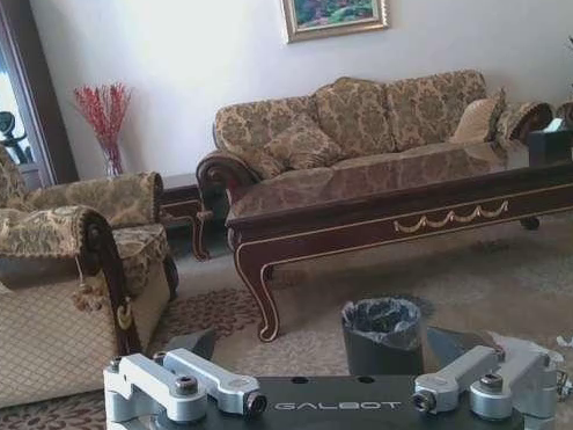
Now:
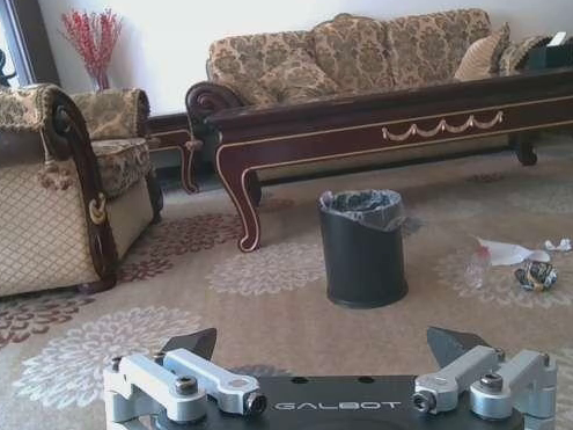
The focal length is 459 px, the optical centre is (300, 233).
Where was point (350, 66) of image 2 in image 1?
[352, 129]
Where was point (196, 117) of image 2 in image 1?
[206, 187]
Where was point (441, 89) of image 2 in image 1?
[449, 185]
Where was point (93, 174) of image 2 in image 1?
[119, 279]
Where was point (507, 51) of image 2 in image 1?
[504, 115]
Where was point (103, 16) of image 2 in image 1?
[113, 88]
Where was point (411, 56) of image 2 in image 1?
[411, 117]
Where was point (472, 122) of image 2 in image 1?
[479, 211]
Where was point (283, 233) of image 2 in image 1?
[300, 318]
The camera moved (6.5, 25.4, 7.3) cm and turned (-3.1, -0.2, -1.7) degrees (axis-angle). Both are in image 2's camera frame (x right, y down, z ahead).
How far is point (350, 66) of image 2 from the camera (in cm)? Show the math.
Match in image 1: (352, 129)
Lens distortion: small
Without the rotation = (352, 129) rotated by (3.1, 0.2, 1.7) degrees = (358, 104)
Shift in y = 104 - 66 = 38 px
Pixels from centre = 104 - 233 = -129 px
Depth = (focal length * move down - pixels from centre * move ahead) / shift = (459 * 25.4 - (-129) * 7.3) / 38 = (11658.6 - (-941.7)) / 38 = 12600.3 / 38 = 331.6 cm
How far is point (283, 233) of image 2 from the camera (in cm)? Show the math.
Match in image 1: (300, 318)
Lens distortion: small
Without the rotation = (300, 318) rotated by (3.1, 0.2, 1.7) degrees = (299, 293)
Shift in y = 293 - 233 = 60 px
Pixels from centre = 293 - 233 = 60 px
Depth = (focal length * move down - pixels from centre * move ahead) / shift = (459 * 25.4 - 60 * 7.3) / 60 = (11658.6 - 438) / 60 = 11220.6 / 60 = 187.0 cm
